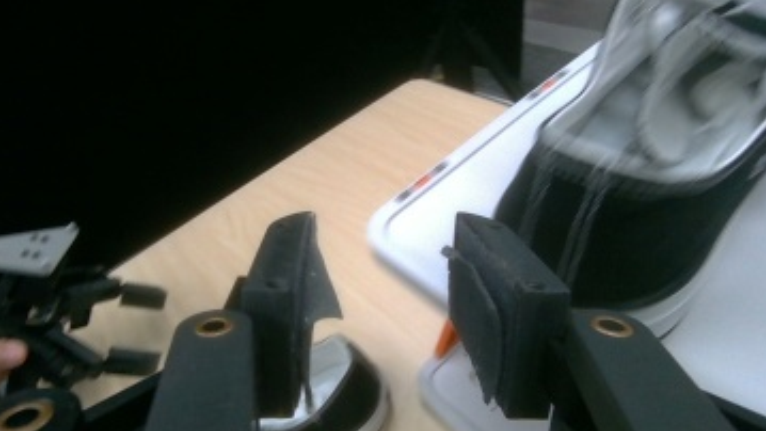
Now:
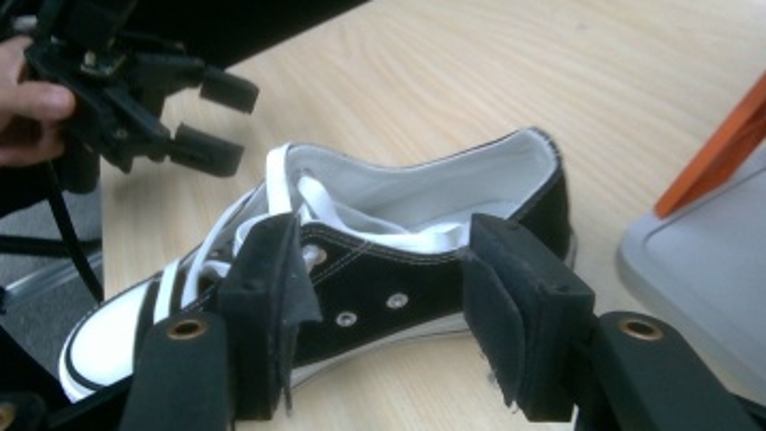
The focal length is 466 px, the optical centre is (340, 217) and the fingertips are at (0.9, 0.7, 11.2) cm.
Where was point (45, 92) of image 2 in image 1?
[3, 349]
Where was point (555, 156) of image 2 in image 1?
[349, 355]
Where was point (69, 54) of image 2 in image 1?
[17, 311]
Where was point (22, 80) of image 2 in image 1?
out of view
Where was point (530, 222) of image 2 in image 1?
[346, 397]
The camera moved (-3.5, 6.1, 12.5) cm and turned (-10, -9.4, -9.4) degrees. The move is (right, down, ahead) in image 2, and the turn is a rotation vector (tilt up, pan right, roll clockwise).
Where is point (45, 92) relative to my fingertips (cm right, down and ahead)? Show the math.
Match in image 1: (3, 349)
Lens distortion: small
Without the rotation = (3, 349) rotated by (10, 9.4, 9.4) degrees = (105, 213)
Parallax in y = 213 − 92 = 121 px
Pixels from centre = 213 − 217 = -4 px
Depth = (focal length × move down − pixels from centre × move ahead) ÷ parallax = (466 × 6.1 − (-4) × 12.5) ÷ 121 = (2842.6 − (-50)) ÷ 121 = 2892.6 ÷ 121 = 23.9 cm
Right of the camera ≈ -15.3 cm
Down from the camera ≈ -6.5 cm
Offset = (right, down, depth) − fingertips = (-15.3, -6.5, 23.9) − (0.9, 0.7, 11.2) = (-16.2, -7.2, 12.7) cm
Would the fingertips close on that exact spot? no
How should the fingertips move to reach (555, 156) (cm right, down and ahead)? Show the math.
Match in image 1: (349, 355)
Lens distortion: small
Without the rotation = (349, 355) rotated by (10, 9.4, 9.4) degrees = (409, 277)
Parallax in x = 409 − 555 = -146 px
Pixels from centre = 409 − 340 = 69 px
Depth = (focal length × move right − pixels from centre × move ahead) ÷ parallax = (466 × (-3.5) − 69 × 12.5) ÷ (-146) = (-1631 − 862.5) ÷ (-146) = -2493.5 ÷ (-146) = 17.1 cm
Right of the camera = (x − centre x) × depth ÷ focal length = (555 − 340) × 17.1 ÷ 466 = 7.9 cm
Down from the camera = (y − centre y) × depth ÷ focal length = (156 − 217) × 17.1 ÷ 466 = -2.2 cm
Offset = (right, down, depth) − fingertips = (7.9, -2.2, 17.1) − (0.9, 0.7, 11.2) = (7.0, -2.9, 5.9) cm
Would the fingertips close on that exact spot? no
